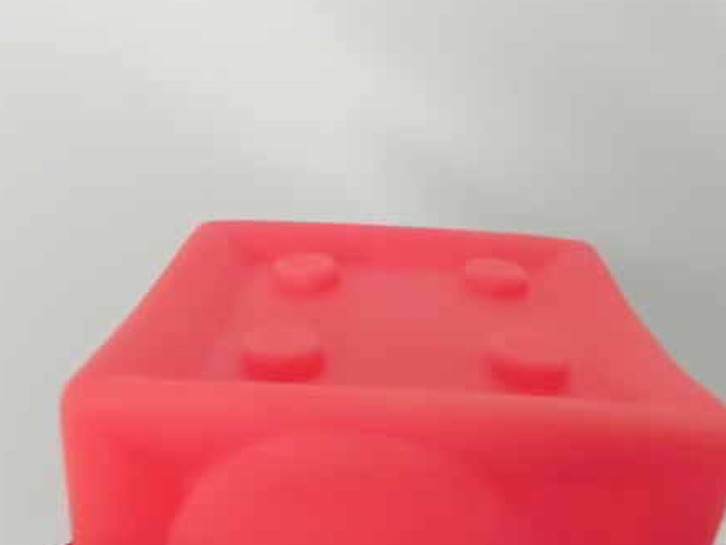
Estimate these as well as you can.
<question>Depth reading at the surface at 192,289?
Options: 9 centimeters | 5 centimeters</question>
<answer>9 centimeters</answer>
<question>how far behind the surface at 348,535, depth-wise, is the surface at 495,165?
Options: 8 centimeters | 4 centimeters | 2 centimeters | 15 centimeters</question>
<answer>15 centimeters</answer>
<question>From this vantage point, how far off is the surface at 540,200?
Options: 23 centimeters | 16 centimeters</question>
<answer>23 centimeters</answer>
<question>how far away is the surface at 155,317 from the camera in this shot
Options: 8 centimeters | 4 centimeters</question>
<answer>8 centimeters</answer>
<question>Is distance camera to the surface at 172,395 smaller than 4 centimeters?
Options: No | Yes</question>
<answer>No</answer>
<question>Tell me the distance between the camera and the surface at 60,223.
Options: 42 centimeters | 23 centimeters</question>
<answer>23 centimeters</answer>
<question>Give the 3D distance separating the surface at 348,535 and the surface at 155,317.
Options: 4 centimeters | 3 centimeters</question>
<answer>3 centimeters</answer>
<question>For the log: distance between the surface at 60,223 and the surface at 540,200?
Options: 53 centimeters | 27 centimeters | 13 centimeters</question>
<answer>13 centimeters</answer>
